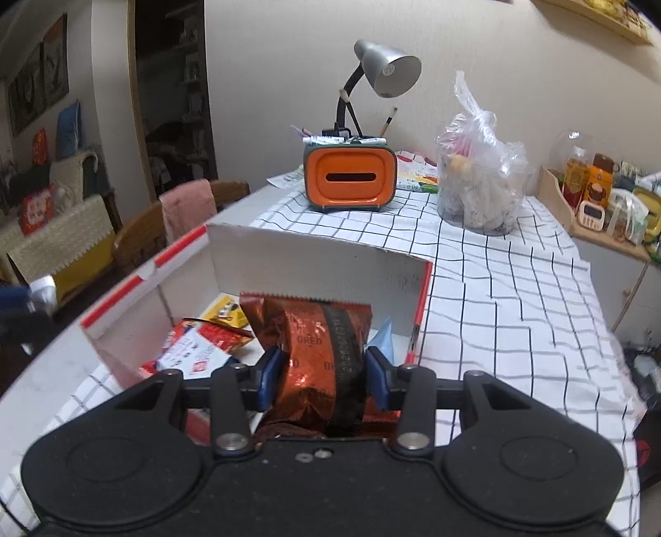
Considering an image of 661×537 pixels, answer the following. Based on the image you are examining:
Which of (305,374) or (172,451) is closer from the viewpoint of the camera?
(172,451)

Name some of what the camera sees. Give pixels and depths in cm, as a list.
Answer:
- yellow packet [225,310]: 36.3 cm
- red-and-white packet [194,351]: 28.1 cm
- red-brown Oreo packet [314,351]: 12.0 cm

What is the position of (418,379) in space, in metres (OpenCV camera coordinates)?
(0.029, 0.030, 0.089)

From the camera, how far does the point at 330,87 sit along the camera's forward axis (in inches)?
35.04

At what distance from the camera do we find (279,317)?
12.6 cm

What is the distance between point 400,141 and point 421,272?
78.3 cm

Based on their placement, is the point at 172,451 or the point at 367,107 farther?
the point at 367,107

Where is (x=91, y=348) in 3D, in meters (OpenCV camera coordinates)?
(-0.328, 0.094, 0.333)

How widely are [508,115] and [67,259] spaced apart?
219.0 centimetres

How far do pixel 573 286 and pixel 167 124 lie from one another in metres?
3.861

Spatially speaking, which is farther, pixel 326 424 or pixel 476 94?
pixel 476 94

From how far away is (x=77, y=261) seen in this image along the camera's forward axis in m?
1.408

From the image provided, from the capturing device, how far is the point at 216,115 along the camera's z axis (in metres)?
1.100

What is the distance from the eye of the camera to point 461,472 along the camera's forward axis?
45 mm

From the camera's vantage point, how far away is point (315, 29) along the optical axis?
78.1cm

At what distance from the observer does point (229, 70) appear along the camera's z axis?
963 mm

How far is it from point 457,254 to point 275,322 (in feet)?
1.488

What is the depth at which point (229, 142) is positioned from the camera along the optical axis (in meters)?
1.153
